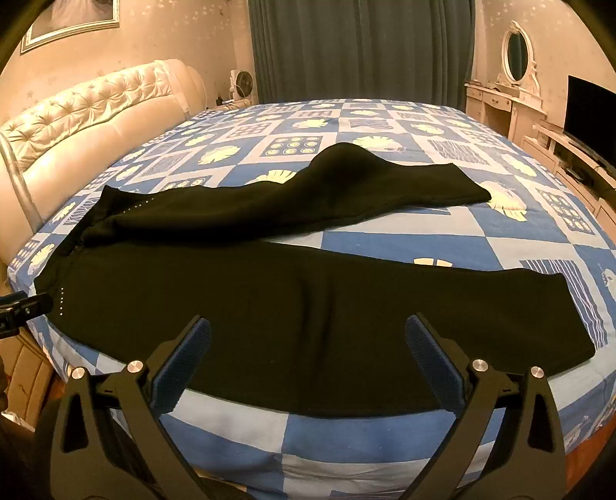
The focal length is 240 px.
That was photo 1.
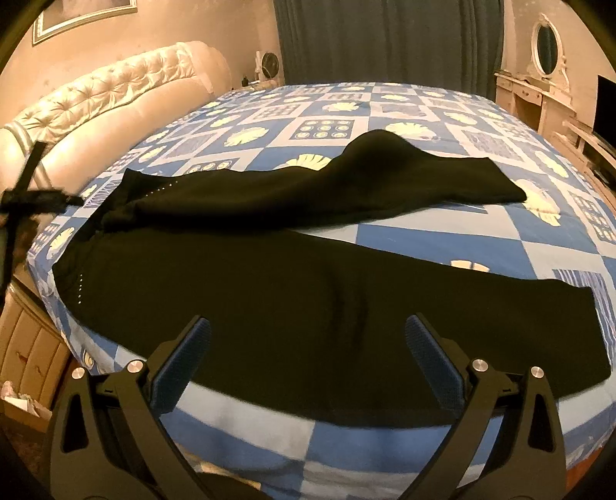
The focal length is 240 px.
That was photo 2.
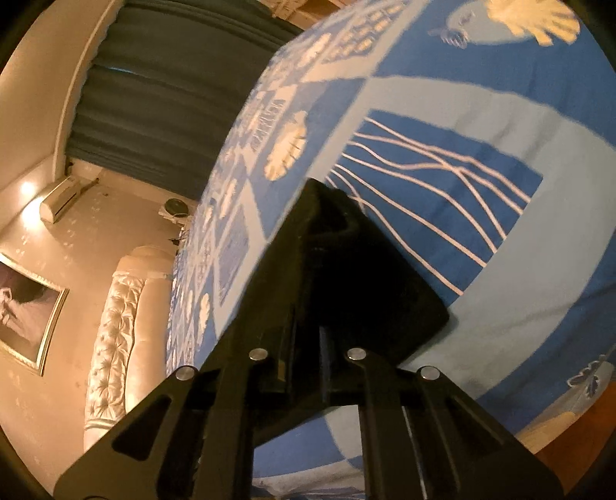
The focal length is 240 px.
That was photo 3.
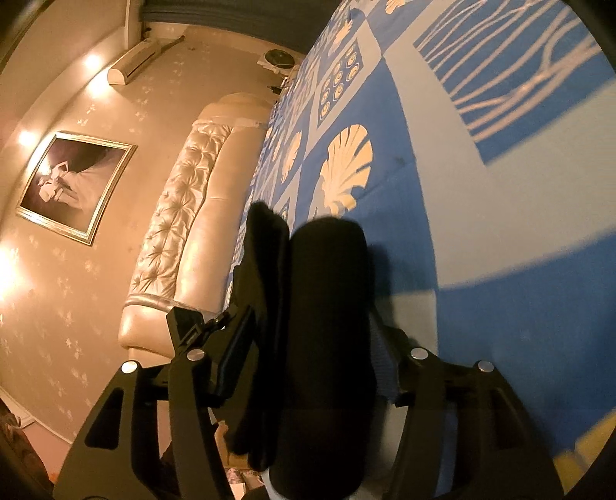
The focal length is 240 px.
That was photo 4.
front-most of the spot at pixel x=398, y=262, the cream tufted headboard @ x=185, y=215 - The spot at pixel x=398, y=262
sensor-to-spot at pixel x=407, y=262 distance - 11.6 cm
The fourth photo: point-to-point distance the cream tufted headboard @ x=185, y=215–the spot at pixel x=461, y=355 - 136.9 cm
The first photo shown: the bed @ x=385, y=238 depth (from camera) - 27.5 cm
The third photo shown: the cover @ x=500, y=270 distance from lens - 7.8 cm
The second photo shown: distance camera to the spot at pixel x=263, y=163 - 43.6 cm
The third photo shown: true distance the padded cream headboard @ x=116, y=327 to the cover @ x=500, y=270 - 189.6 cm
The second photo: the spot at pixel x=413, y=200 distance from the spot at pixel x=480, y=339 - 19.0 cm
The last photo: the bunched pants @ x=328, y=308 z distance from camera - 10.0 cm
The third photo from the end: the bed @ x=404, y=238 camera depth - 24.9 cm
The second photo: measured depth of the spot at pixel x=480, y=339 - 15.1 cm
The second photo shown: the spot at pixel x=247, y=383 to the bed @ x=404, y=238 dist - 21.2 cm
